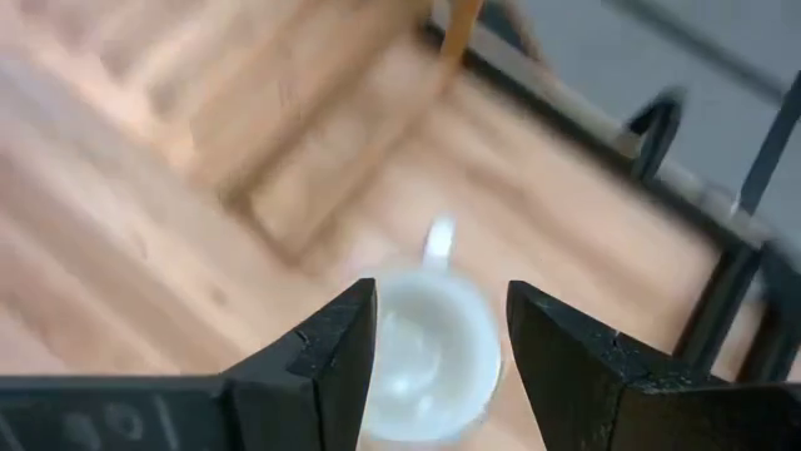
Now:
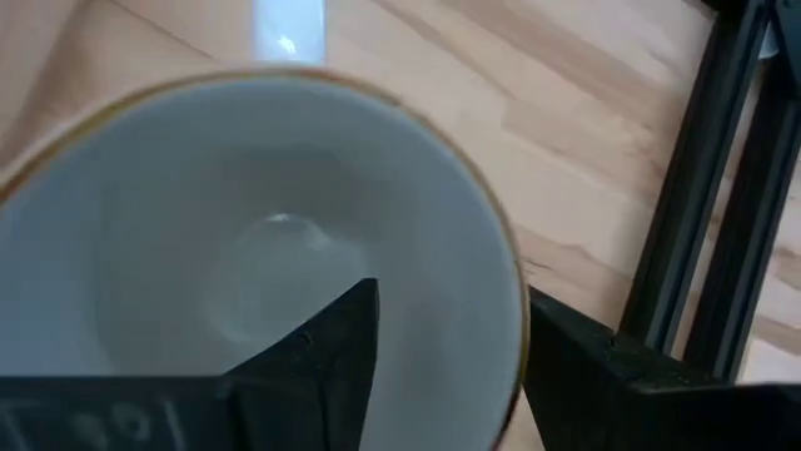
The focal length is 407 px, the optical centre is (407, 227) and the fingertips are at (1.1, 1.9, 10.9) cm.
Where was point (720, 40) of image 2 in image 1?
[716, 276]
